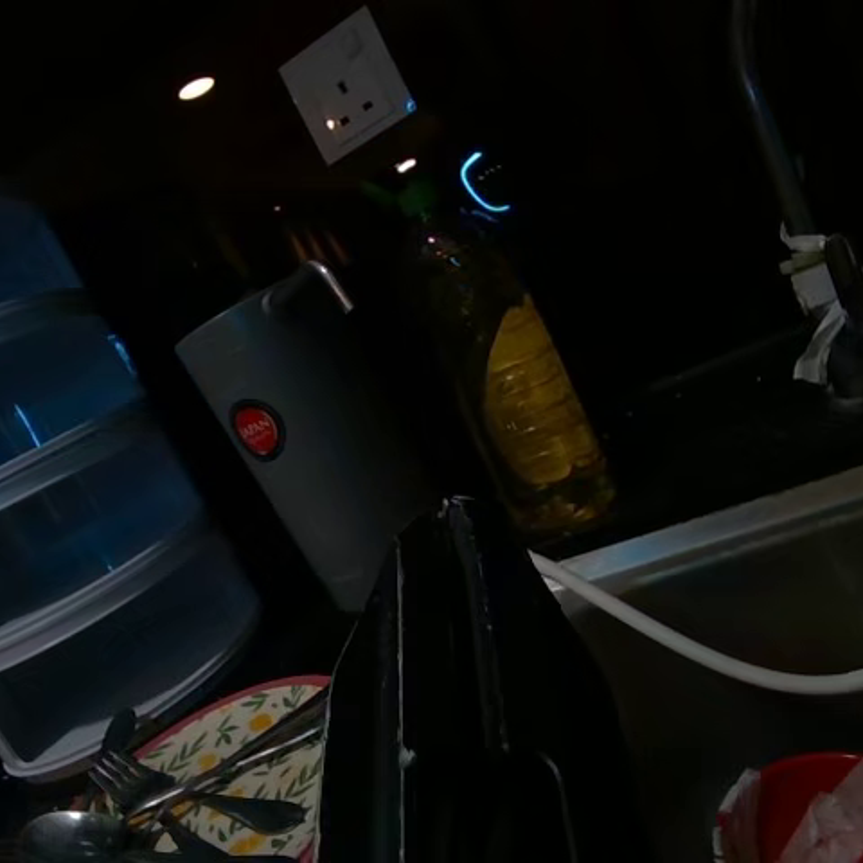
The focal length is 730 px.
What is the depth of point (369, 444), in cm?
52.9
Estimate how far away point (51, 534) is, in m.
0.661
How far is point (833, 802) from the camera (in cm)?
41.7
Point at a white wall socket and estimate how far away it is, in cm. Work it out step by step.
Position in the image: (346, 85)
Endpoints: (321, 38), (374, 136)
Span in pixels = √((374 − 321)² + (136 − 38)²) = 111 px
True span ≈ 8.2 cm
Depth = focal length × true span ÷ span in pixels = 730 × 8.2 ÷ 111 = 53.9 cm
